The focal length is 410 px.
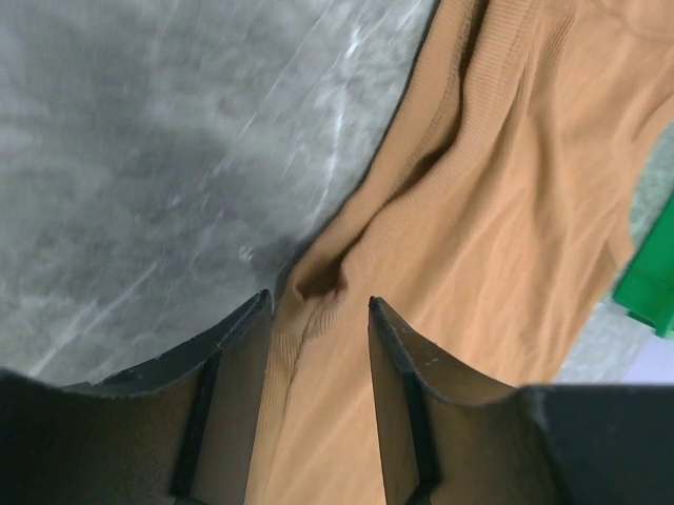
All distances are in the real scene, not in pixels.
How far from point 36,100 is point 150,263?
57 mm

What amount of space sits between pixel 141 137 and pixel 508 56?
16.3 centimetres

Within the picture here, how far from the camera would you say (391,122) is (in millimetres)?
177

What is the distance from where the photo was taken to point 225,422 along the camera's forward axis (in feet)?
0.30

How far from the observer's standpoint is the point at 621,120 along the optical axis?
11.63 inches

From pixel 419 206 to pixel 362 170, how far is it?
0.128 feet

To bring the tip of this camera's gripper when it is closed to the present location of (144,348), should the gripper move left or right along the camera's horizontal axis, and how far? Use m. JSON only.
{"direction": "left", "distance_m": 0.065}

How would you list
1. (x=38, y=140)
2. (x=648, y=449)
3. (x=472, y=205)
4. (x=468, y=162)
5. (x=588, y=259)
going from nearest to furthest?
(x=648, y=449), (x=38, y=140), (x=468, y=162), (x=472, y=205), (x=588, y=259)

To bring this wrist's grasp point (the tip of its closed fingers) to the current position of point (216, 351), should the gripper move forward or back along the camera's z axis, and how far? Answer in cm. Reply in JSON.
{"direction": "back", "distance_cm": 5.9}

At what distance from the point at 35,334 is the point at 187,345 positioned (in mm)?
70

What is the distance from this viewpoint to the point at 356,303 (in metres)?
0.21

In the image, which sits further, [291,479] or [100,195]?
[291,479]

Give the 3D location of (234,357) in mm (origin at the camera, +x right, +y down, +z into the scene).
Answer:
(-24, 24, 98)

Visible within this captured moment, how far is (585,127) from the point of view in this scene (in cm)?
27.2

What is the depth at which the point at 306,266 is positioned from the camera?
0.18 m

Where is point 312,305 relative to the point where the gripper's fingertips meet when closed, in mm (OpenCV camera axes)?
(-4, 5, 36)

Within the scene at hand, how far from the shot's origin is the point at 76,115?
0.11 meters

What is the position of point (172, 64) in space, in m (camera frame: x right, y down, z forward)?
(-0.048, -0.056, 0.120)

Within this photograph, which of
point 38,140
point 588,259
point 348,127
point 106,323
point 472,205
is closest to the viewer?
point 38,140

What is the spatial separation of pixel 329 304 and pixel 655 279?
413mm

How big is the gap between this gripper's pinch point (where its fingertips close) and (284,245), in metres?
0.03

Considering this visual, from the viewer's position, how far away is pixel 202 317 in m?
0.16

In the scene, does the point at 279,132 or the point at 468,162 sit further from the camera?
the point at 468,162

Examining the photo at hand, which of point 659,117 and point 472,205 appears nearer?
point 472,205

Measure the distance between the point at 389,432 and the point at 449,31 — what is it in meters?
0.16

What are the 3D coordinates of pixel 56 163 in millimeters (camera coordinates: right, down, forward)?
(-78, -26, 114)

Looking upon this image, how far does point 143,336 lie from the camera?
0.15 metres
